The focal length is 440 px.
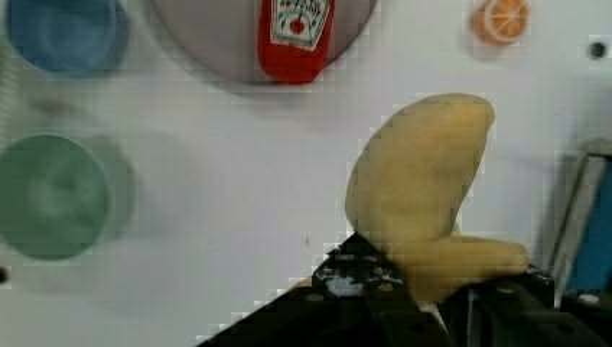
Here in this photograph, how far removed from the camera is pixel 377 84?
0.488 m

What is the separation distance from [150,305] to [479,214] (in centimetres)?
37.9

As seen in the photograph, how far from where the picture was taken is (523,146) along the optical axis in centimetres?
48.8

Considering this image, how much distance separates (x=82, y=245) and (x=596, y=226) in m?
0.540

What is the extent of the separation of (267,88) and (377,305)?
0.415 meters

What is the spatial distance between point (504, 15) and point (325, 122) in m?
0.221

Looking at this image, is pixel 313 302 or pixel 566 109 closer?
pixel 313 302

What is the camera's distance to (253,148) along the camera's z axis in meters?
0.501

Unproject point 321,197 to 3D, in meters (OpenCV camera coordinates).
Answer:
(0.008, 0.027, 0.496)

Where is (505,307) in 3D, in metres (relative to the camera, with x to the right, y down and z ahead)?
(0.049, 0.034, 0.114)

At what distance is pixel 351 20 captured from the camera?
48.1 centimetres

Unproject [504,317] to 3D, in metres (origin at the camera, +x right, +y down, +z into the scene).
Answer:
(0.050, 0.038, 0.118)

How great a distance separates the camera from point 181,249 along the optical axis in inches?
19.84

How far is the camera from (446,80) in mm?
484

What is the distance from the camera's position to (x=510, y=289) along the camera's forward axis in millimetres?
118

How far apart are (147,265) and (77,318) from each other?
0.101 meters

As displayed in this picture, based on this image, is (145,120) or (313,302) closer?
(313,302)

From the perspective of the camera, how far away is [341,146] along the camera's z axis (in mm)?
494

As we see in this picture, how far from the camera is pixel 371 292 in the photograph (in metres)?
0.111

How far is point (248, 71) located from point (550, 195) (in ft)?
1.164

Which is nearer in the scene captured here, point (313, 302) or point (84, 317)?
point (313, 302)
